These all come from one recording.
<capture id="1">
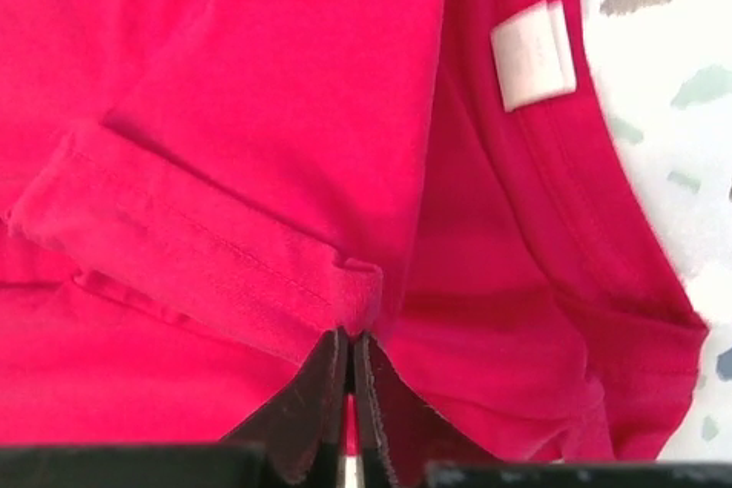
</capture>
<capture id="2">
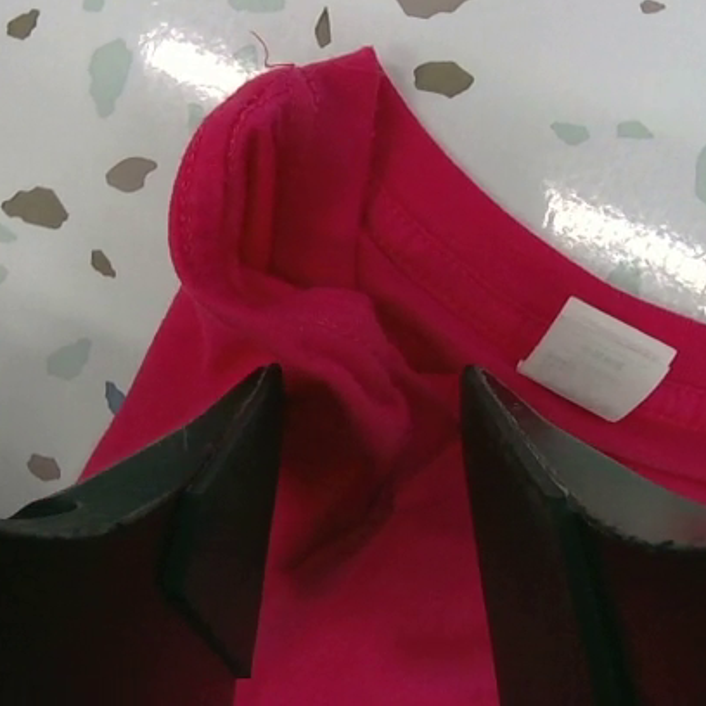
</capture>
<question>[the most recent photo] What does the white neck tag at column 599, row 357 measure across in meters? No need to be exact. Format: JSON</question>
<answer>{"estimate_m": 0.03}</answer>
